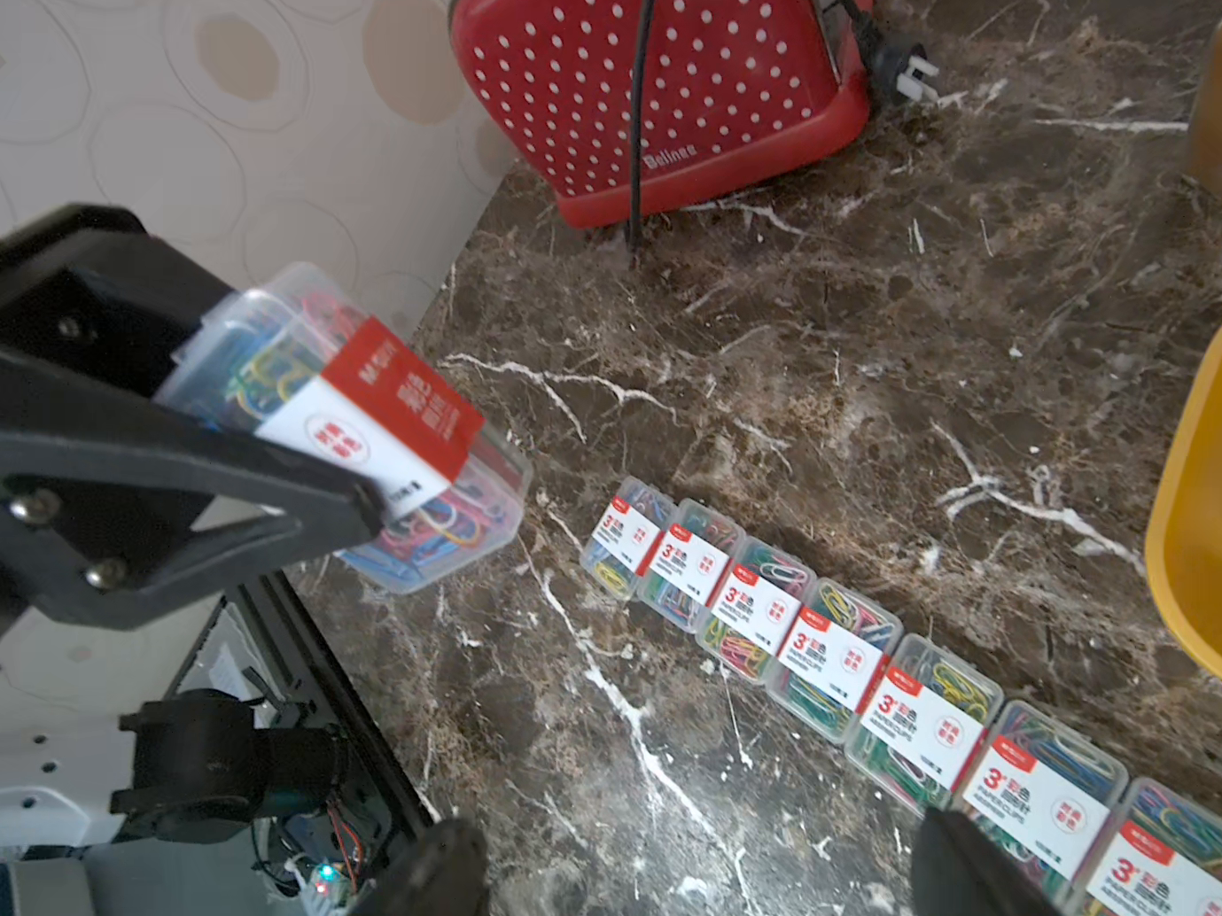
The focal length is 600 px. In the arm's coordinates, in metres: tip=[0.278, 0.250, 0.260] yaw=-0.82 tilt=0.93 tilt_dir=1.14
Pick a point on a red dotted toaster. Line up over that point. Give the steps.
Red dotted toaster: at (751, 104)
Where the gripper would land: (917, 785)
Offset right in the image ≈ -0.053 m
Offset up in the image ≈ 0.397 m
Image right, in the arm's axes = (cos(yaw), sin(yaw)) = (cos(-0.82), sin(-0.82)) = (0.682, -0.731)
Image up, in the arm's axes = (-sin(yaw), cos(yaw)) = (0.731, 0.682)
Move = offset right × image right + offset up × image up = -0.053 × (0.682, -0.731) + 0.397 × (0.731, 0.682) = (0.254, 0.309) m
Goal = tip + move = (0.278, 0.250) + (0.254, 0.309) = (0.532, 0.559) m
Distance to move = √(0.254² + 0.309²) = 0.400 m
Already lined up (within 0.02 m)? 0.400 ≥ 0.02, so no
